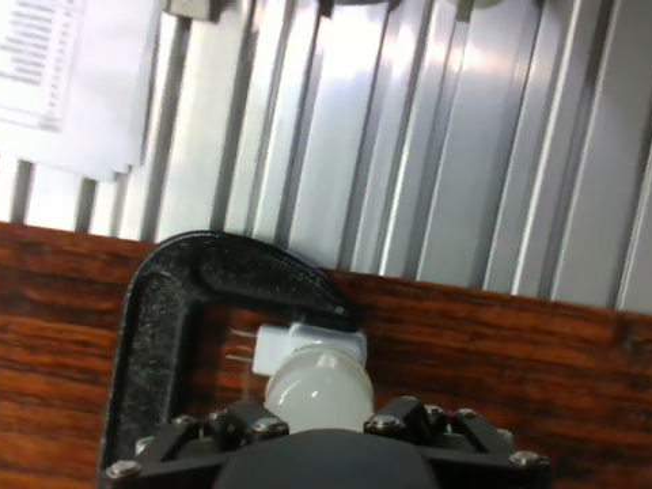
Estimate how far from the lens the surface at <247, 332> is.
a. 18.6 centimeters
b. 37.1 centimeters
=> b. 37.1 centimeters
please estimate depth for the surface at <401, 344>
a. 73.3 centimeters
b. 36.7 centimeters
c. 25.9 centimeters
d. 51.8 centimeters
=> b. 36.7 centimeters
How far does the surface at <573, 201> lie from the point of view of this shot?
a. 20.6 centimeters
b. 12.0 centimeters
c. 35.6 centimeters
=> c. 35.6 centimeters
